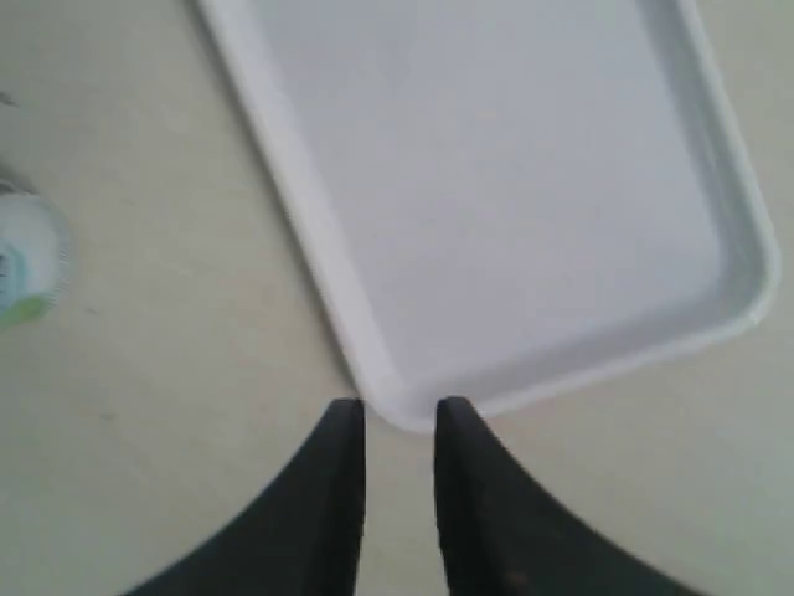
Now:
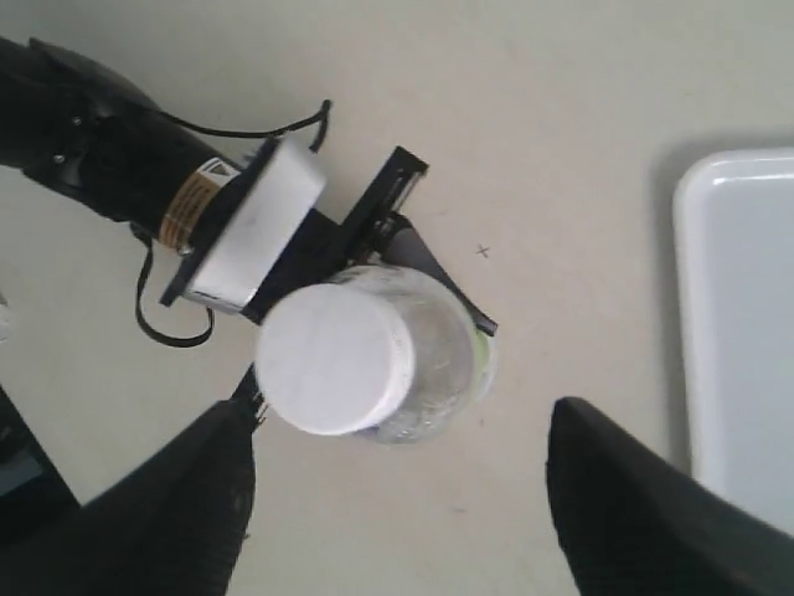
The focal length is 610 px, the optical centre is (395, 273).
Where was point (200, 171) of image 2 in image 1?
out of view
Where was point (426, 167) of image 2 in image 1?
out of view
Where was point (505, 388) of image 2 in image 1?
[110, 262]
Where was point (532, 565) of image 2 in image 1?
[206, 442]
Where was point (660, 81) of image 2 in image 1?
out of view
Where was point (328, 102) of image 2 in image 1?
out of view
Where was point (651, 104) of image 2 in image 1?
out of view
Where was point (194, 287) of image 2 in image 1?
out of view
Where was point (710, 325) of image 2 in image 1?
[302, 108]
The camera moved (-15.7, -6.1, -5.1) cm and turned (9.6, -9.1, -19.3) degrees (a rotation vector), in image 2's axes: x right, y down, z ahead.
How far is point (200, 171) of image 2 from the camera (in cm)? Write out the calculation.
Same point in image 1: out of view, so can't triangulate
Depth by eye ≈ 29.7 cm
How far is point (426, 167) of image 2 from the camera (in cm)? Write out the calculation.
Same point in image 1: out of view, so can't triangulate
Depth by eye ≈ 30.8 cm
